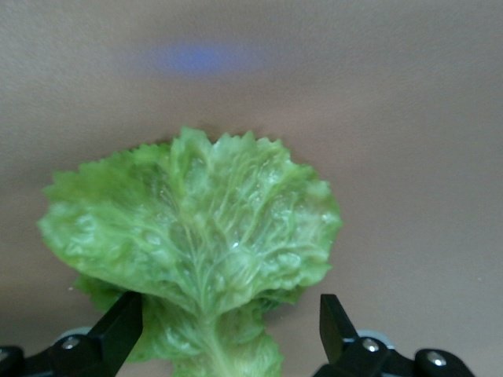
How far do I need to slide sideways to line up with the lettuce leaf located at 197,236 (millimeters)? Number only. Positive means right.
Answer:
-11
